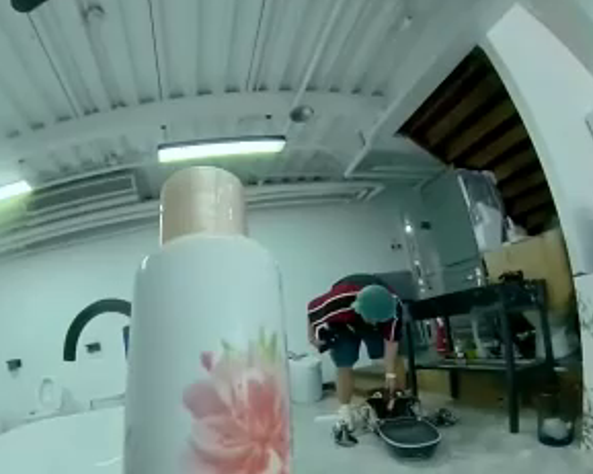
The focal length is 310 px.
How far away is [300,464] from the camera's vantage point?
1.512 metres

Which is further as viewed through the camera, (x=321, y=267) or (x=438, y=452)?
(x=321, y=267)

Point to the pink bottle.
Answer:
(210, 444)

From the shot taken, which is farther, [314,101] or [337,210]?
[337,210]

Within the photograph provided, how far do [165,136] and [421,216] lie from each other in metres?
3.970

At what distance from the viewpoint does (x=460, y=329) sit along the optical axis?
245.1cm

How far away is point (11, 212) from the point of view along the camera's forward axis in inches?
109.53

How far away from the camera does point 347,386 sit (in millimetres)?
2113

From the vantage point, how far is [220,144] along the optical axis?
2897 mm

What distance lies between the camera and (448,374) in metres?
2.669

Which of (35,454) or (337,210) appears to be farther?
(337,210)

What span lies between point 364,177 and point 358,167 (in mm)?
218

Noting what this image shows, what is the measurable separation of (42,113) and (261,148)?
196.9 cm

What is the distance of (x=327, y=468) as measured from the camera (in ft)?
4.663

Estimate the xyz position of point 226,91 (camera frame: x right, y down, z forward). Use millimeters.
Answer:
(-549, -1311, 2797)

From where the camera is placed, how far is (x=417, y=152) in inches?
162.39

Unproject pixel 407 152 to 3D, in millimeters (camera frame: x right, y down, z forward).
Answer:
(1360, -1062, 4094)

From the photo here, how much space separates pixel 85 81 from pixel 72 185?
4.002 ft
